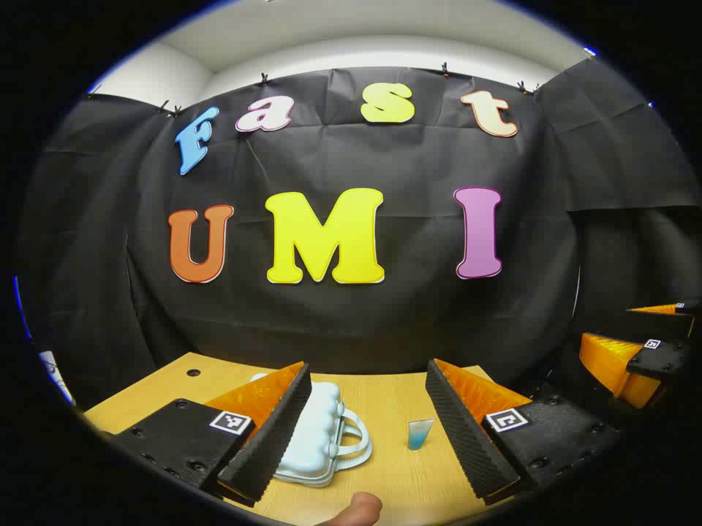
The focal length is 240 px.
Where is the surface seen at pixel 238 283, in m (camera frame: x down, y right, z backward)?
(0.073, -0.358, -0.668)

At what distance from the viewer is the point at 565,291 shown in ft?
1.712

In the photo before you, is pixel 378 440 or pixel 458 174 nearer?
pixel 378 440

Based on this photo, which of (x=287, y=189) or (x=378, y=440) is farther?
(x=287, y=189)

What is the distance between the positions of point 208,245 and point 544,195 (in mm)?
1148

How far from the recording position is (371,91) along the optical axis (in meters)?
0.609

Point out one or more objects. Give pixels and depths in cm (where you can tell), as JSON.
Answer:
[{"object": "wooden table", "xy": [148, 398]}, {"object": "small blue tube", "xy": [420, 433], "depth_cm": 27.7}, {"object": "white suitcase", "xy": [319, 438], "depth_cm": 25.9}]

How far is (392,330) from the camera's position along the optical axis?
0.639m

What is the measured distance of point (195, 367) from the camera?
1.970ft

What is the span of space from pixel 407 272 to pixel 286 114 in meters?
0.742

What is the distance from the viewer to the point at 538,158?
53.9 cm

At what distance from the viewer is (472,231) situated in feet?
1.973

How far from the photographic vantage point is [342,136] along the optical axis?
63.5 cm

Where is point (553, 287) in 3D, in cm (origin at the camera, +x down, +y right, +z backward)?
(8.9, 64.7, -53.3)

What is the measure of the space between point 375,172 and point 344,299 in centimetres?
42.5

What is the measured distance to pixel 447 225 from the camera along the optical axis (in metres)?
0.614

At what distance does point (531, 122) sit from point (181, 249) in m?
1.413
